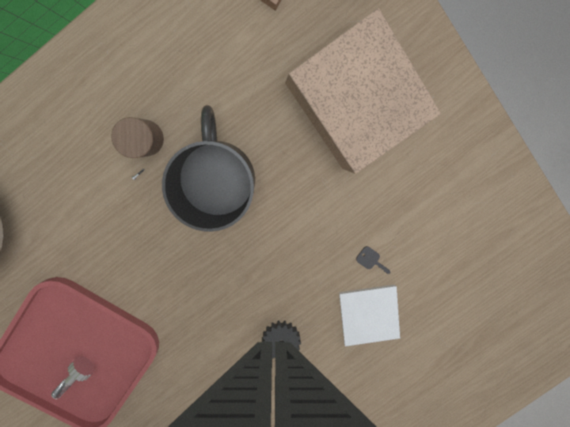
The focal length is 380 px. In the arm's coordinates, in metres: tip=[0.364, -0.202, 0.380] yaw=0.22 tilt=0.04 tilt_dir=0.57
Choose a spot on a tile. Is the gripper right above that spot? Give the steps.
Tile: at (370, 315)
Going straight down, the gripper lands at: (266, 196)
Error right in the picture ≈ 0.135 m
Error up in the picture ≈ -0.152 m
Picture right, in the arm's axes = (cos(yaw), sin(yaw)) = (cos(0.22), sin(0.22)) = (0.976, 0.218)
Picture up, in the arm's axes = (-sin(yaw), cos(yaw)) = (-0.218, 0.976)
Move = error right * picture right + error up * picture up = 0.135 * (0.976, 0.218) + (-0.152) * (-0.218, 0.976) = (0.165, -0.119) m
New position = tip + move = (0.364, -0.202) + (0.165, -0.119) = (0.529, -0.321) m
Distance to move = sqrt(0.165^2 + (-0.119)^2) = 0.203 m
Lined up (within 0.02 m)? 0.203 >= 0.02, so no
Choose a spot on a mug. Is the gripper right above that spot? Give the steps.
Mug: at (208, 181)
Going straight down, the gripper lands at: (266, 196)
Error right in the picture ≈ -0.069 m
Error up in the picture ≈ 0.017 m
Picture right, in the arm's axes = (cos(yaw), sin(yaw)) = (cos(0.22), sin(0.22)) = (0.976, 0.218)
Picture up, in the arm's axes = (-sin(yaw), cos(yaw)) = (-0.218, 0.976)
Move = error right * picture right + error up * picture up = -0.069 * (0.976, 0.218) + 0.017 * (-0.218, 0.976) = (-0.071, 0.002) m
New position = tip + move = (0.364, -0.202) + (-0.071, 0.002) = (0.293, -0.200) m
Distance to move = sqrt((-0.071)^2 + 0.002^2) = 0.071 m
Lined up (within 0.02 m)? 0.071 >= 0.02, so no
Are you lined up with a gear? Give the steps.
Gear: at (282, 334)
Going straight down, the gripper lands at: (266, 196)
Error right in the picture ≈ 0.021 m
Error up in the picture ≈ -0.175 m
Picture right, in the arm's axes = (cos(yaw), sin(yaw)) = (cos(0.22), sin(0.22)) = (0.976, 0.218)
Picture up, in the arm's axes = (-sin(yaw), cos(yaw)) = (-0.218, 0.976)
Move = error right * picture right + error up * picture up = 0.021 * (0.976, 0.218) + (-0.175) * (-0.218, 0.976) = (0.059, -0.166) m
New position = tip + move = (0.364, -0.202) + (0.059, -0.166) = (0.423, -0.368) m
Distance to move = sqrt(0.059^2 + (-0.166)^2) = 0.176 m
Lined up (within 0.02 m)? 0.176 >= 0.02, so no
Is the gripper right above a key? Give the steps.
Key: at (370, 259)
Going straight down, the gripper lands at: (266, 196)
Error right in the picture ≈ 0.131 m
Error up in the picture ≈ -0.078 m
Picture right, in the arm's axes = (cos(yaw), sin(yaw)) = (cos(0.22), sin(0.22)) = (0.976, 0.218)
Picture up, in the arm's axes = (-sin(yaw), cos(yaw)) = (-0.218, 0.976)
Move = error right * picture right + error up * picture up = 0.131 * (0.976, 0.218) + (-0.078) * (-0.218, 0.976) = (0.145, -0.048) m
New position = tip + move = (0.364, -0.202) + (0.145, -0.048) = (0.509, -0.250) m
Distance to move = sqrt(0.145^2 + (-0.048)^2) = 0.153 m
Lined up (within 0.02 m)? 0.153 >= 0.02, so no
